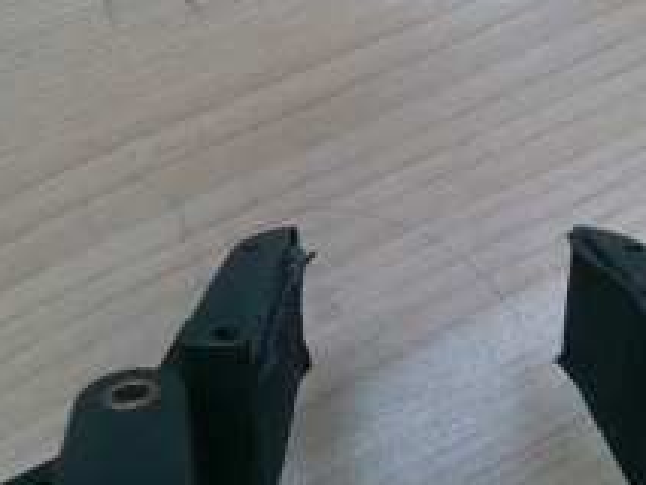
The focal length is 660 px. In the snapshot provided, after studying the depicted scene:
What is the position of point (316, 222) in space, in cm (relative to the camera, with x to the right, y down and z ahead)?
(-0.1, -0.4, 14.1)

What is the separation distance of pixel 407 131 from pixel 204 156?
4.7cm

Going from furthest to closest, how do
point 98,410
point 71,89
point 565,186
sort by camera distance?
point 71,89 > point 565,186 > point 98,410

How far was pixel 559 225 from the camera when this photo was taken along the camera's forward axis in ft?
0.44

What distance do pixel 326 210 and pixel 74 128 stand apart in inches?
2.61

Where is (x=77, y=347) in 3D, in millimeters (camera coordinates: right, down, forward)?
(-49, 21, 134)

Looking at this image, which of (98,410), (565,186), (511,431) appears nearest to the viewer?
(98,410)

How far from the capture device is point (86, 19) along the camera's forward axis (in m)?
0.18

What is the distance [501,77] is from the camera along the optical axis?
0.15 metres

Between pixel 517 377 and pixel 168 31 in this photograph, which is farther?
pixel 168 31

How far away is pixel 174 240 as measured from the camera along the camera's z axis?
0.14 metres

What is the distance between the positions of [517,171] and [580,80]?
0.100 ft

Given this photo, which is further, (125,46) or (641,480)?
(125,46)

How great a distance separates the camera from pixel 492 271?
0.429 feet

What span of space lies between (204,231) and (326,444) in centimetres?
5.3

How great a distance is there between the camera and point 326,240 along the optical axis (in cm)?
13.9

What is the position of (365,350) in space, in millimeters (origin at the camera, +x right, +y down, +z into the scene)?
(8, 21, 126)

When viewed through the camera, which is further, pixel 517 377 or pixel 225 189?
pixel 225 189

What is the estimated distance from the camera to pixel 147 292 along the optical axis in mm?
138

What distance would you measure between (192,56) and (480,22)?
7.3cm

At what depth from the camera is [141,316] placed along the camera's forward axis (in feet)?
0.45

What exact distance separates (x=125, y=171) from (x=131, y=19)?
4.9cm

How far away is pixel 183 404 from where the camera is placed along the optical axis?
0.07 meters
